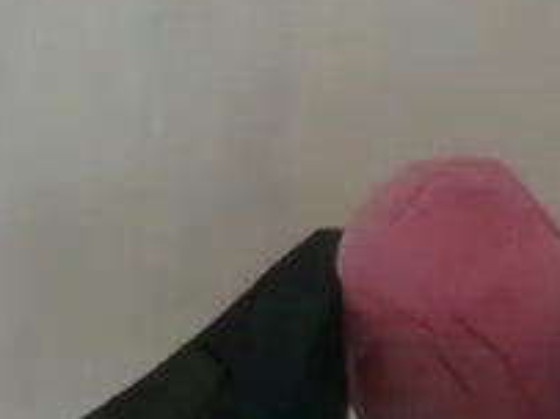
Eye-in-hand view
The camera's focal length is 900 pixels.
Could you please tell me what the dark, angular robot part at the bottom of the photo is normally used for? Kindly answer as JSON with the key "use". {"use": "gripping and holding objects"}
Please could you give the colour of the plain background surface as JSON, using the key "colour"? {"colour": "greyish beige"}
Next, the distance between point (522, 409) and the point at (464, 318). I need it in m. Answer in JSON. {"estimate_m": 0.01}
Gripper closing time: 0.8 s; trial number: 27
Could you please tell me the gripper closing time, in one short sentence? The gripper closing time is 0.8 s.
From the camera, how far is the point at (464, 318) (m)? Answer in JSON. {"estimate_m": 0.08}
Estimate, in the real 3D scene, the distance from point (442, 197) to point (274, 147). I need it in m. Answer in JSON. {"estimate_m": 0.06}
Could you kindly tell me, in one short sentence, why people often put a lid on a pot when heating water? A lid keeps the heat in, so the water boils sooner.
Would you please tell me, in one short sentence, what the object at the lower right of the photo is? It is a rounded pink lump with creases, but I can't tell exactly what it is.
